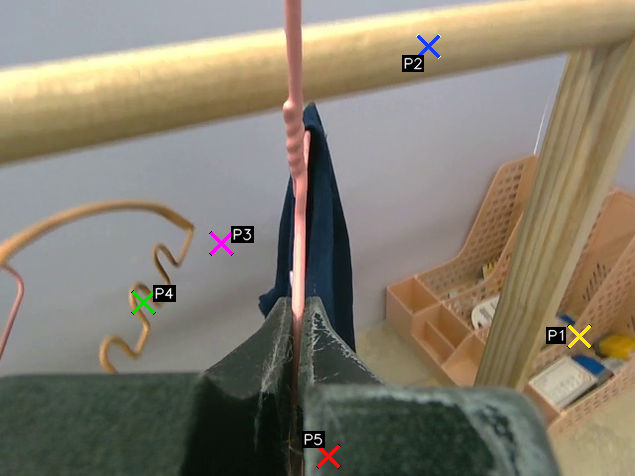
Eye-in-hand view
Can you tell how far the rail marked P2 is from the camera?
Roughly 15.7cm.
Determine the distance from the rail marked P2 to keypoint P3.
Roughly 42.8cm.
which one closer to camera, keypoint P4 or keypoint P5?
Keypoint P5.
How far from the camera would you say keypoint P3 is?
Roughly 53.6cm.
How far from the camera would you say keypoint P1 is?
Roughly 61.8cm.
